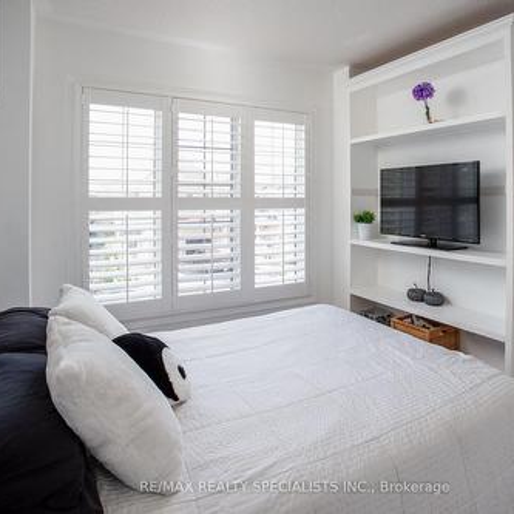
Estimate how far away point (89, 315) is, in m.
1.560
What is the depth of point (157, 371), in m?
1.427
